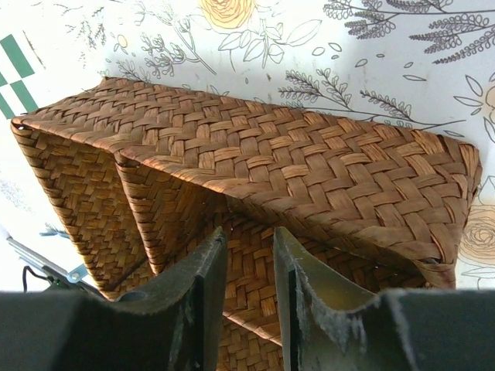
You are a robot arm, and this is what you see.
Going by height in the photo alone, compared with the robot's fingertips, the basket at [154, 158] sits higher.
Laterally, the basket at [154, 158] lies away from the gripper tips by 4.4 centimeters left.
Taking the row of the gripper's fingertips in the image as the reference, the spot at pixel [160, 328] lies below it.
